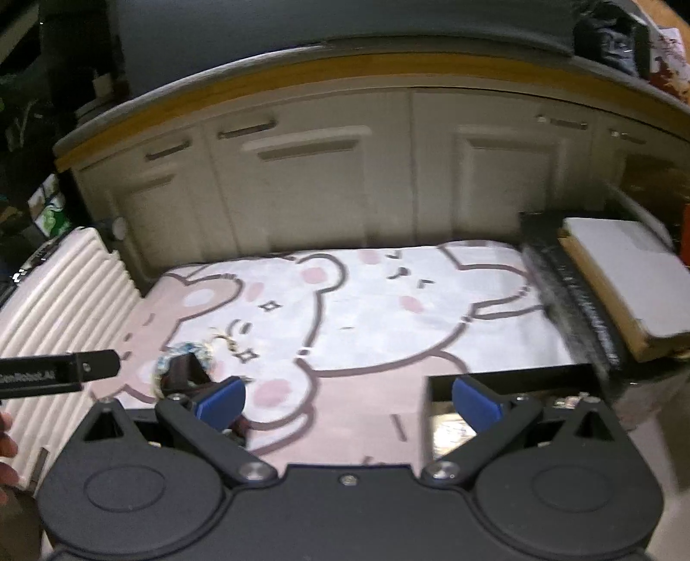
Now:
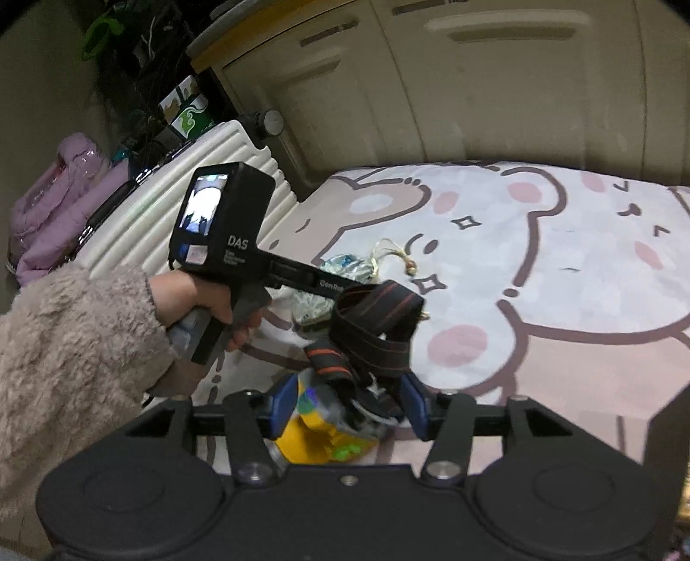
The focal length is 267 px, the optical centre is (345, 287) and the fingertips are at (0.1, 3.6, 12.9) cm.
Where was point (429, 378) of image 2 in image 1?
[257, 416]
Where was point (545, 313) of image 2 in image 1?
[329, 361]
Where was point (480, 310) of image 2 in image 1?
[283, 367]
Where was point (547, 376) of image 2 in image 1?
[336, 401]
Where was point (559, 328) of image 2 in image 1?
[340, 369]
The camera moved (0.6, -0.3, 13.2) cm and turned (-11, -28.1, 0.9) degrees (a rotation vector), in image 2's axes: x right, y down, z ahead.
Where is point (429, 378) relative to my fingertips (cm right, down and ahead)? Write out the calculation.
Match in image 1: (257, 416)
Lens distortion: too large to triangulate
Estimated depth ≈ 20.3 cm
Right of the camera ≈ 7.0 cm
Down from the camera ≈ 7.5 cm
Offset = (right, down, depth) - fingertips = (7.0, 7.5, 20.3) - (0.1, 3.6, 12.9) = (6.9, 3.9, 7.4) cm
Between the fingers? no
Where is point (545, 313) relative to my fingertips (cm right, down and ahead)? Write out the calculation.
Match in image 1: (329, 361)
Lens distortion: too large to triangulate
Estimated depth ≈ 19.2 cm
Right of the camera ≈ 18.2 cm
Down from the camera ≈ 2.4 cm
Offset = (right, down, depth) - fingertips = (18.2, 2.4, 19.2) - (0.1, 3.6, 12.9) = (18.1, -1.2, 6.3) cm
Between the fingers? no
